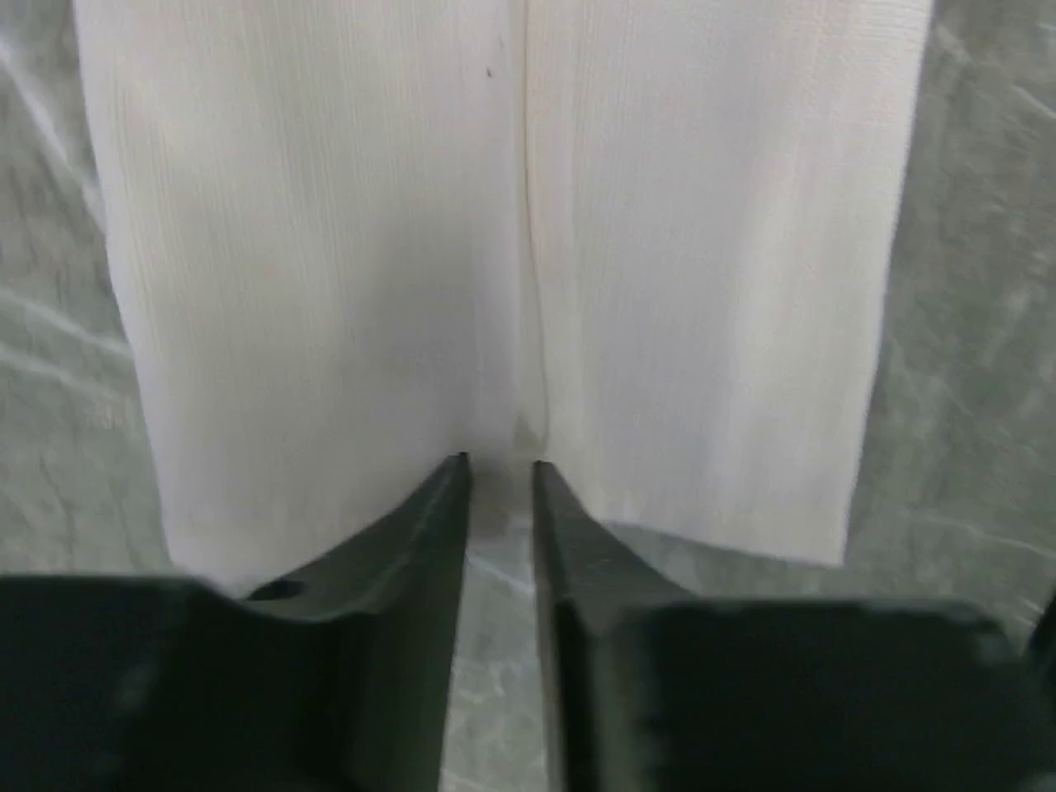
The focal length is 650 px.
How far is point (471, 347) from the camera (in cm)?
15.1
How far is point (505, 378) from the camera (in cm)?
15.4
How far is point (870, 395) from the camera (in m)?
0.165
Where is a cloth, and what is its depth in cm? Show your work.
Location: (581, 231)
Edge pixels: (117, 293), (881, 293)
Span in pixels = 881 - 117 = 764 px
Real span ≈ 17.7 cm
Depth = focal length * real span / span in pixels = 650 * 17.7 / 764 = 15.1 cm
